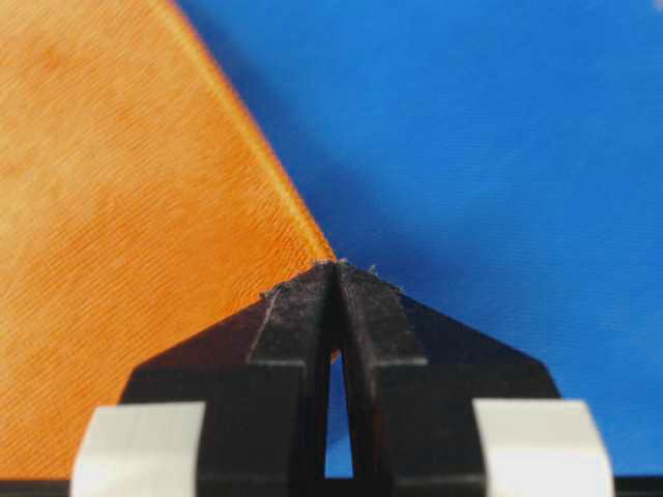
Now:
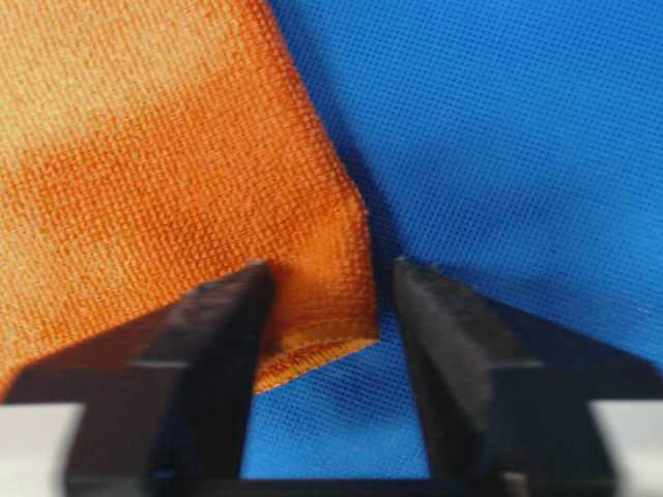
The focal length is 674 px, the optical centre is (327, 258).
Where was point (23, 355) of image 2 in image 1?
out of view
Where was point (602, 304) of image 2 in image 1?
out of view
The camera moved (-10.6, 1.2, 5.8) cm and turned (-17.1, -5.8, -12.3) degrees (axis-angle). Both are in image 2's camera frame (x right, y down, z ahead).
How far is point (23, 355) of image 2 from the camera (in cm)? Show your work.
Match in image 1: out of view, so can't triangulate
Depth by eye ≈ 17.4 cm
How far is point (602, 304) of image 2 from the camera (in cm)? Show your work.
Match in image 1: out of view, so can't triangulate
Depth by eye ≈ 16.1 cm
